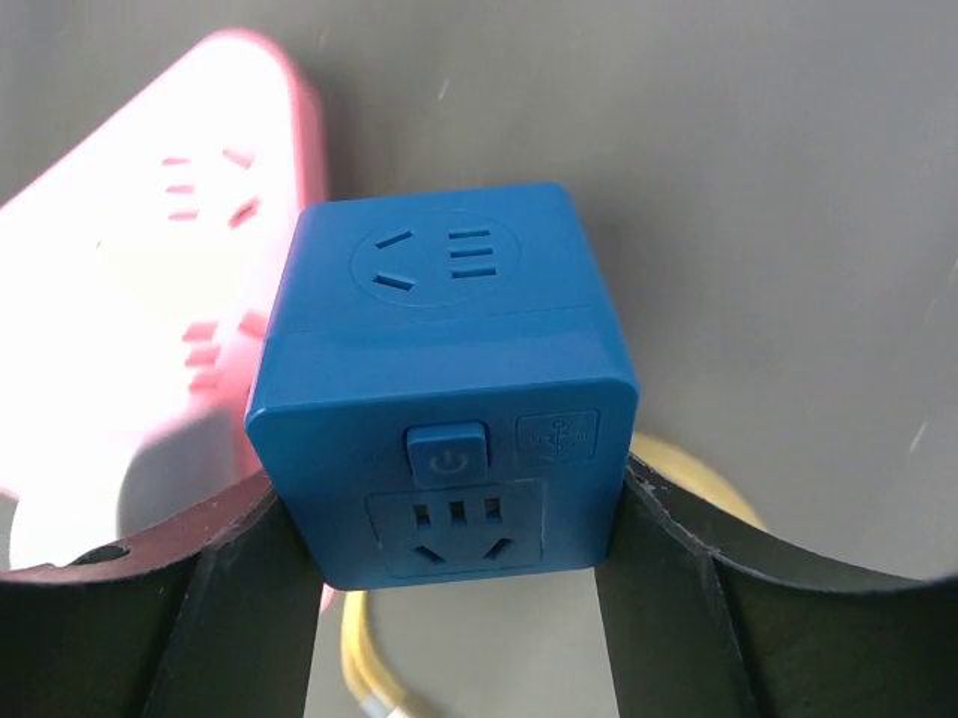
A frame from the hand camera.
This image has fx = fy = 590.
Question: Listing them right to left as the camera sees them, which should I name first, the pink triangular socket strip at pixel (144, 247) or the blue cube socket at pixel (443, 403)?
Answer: The blue cube socket.

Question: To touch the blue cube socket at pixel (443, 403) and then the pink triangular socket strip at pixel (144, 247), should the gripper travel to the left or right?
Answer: Left.

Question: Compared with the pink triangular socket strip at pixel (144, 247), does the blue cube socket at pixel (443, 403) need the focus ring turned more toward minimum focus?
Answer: Yes.

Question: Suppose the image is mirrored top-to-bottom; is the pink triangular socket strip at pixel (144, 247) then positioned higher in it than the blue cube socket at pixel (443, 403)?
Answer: No.

